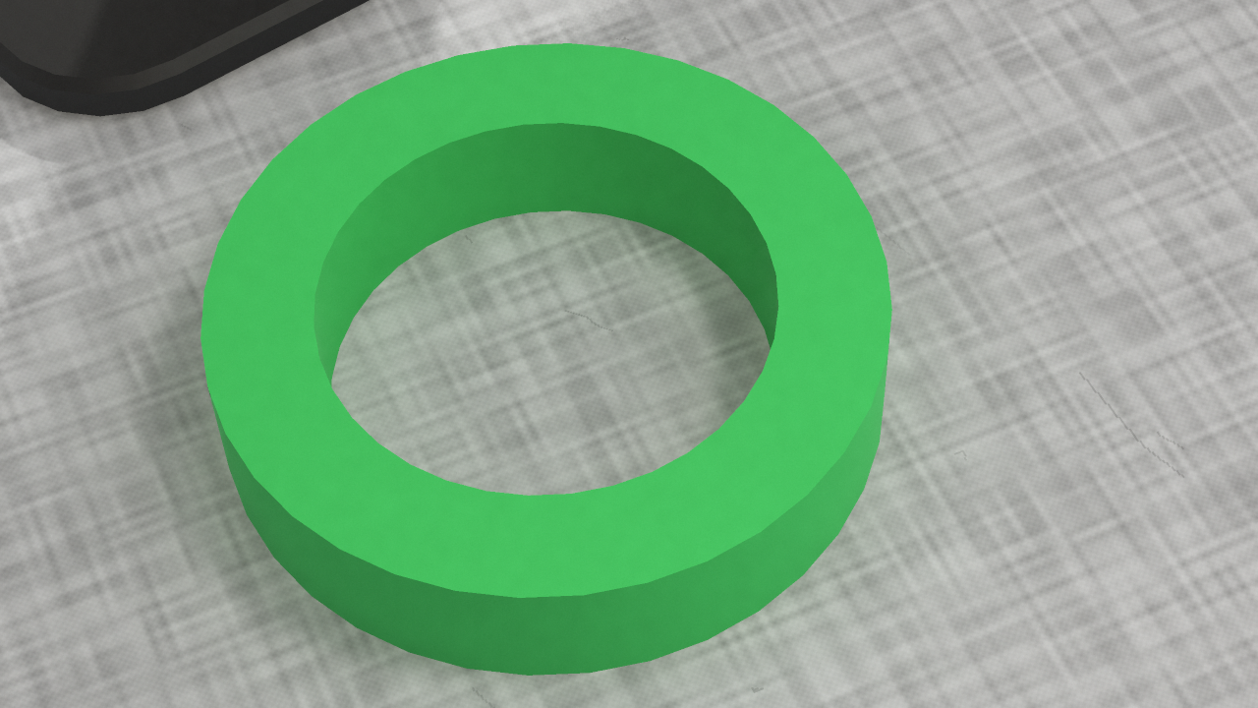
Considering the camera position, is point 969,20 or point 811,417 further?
point 969,20

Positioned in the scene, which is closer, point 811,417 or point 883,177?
point 811,417

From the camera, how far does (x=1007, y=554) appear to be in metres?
0.44

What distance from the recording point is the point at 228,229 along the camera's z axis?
0.45 metres

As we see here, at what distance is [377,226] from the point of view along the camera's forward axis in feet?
1.52

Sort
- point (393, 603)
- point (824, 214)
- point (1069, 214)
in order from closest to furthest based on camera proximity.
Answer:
1. point (393, 603)
2. point (824, 214)
3. point (1069, 214)

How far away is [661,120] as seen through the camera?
0.46 m

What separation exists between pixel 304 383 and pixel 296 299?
0.056ft

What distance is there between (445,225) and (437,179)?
0.01 meters

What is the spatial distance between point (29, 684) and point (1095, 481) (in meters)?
0.18

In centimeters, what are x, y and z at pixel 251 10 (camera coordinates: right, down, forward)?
(-7.0, -6.4, 49.9)

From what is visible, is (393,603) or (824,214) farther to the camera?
(824,214)

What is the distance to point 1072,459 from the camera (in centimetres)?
44.8

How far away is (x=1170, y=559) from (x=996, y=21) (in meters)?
0.12

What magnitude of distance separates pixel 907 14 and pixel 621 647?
0.15 meters

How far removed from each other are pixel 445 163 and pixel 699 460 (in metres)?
0.08

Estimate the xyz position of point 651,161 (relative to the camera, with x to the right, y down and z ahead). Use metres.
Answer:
(0.004, -0.033, 0.464)

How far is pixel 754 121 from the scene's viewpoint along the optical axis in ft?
1.51

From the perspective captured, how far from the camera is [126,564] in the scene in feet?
1.45

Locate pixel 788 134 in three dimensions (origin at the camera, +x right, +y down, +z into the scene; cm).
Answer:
(2.7, -3.7, 46.0)

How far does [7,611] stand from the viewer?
43.6 cm

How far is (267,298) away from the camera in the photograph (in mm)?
442

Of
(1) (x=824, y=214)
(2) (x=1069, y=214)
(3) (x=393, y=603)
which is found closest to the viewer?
(3) (x=393, y=603)
